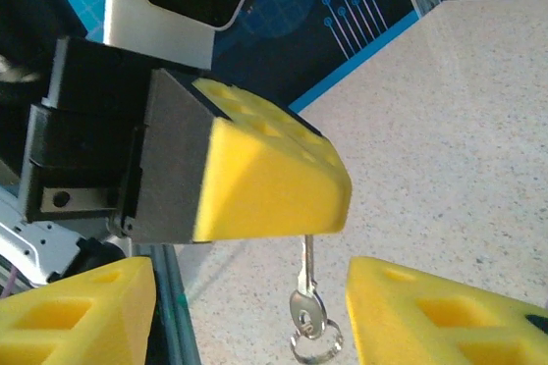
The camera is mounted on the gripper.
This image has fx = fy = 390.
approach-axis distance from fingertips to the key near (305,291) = 0.3 in
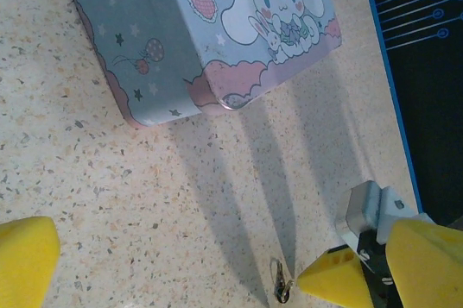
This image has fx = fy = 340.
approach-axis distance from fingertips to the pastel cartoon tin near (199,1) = 3.5 in
